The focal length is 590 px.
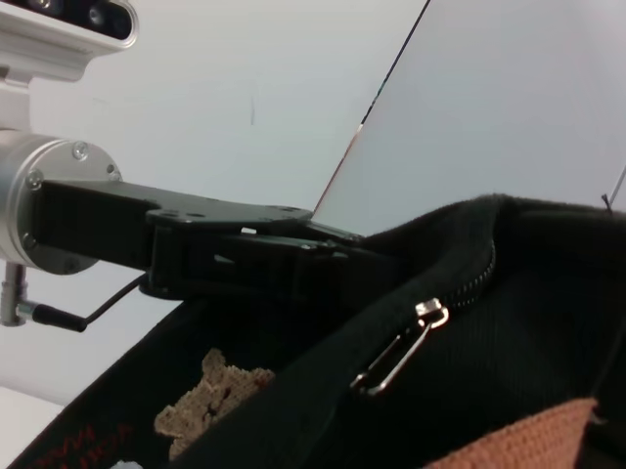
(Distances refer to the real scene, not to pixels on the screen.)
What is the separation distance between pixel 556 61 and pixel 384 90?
20.1 cm

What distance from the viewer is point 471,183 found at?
660 millimetres

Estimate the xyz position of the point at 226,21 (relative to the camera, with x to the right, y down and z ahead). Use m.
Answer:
(-0.108, -0.249, 0.692)

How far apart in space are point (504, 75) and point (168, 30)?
38.1cm

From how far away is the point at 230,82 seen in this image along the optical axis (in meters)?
0.71

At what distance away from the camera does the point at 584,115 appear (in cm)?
61.6

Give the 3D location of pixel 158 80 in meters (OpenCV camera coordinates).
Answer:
(-0.183, -0.178, 0.680)

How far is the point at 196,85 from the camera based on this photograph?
2.288ft

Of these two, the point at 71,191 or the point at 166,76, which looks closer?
the point at 71,191

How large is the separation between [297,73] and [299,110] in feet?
0.15

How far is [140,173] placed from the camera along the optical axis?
27.35 inches

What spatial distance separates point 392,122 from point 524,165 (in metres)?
0.17

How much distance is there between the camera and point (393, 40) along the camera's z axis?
2.471 feet

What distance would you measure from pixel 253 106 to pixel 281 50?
74 mm

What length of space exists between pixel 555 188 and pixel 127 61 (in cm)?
47.9

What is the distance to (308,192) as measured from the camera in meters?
0.78

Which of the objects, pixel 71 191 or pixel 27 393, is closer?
pixel 71 191

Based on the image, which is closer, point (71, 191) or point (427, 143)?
point (71, 191)

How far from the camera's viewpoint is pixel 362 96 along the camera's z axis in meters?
0.76

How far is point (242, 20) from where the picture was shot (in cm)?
69.6

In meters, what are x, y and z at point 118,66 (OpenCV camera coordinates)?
(-0.221, -0.187, 0.659)
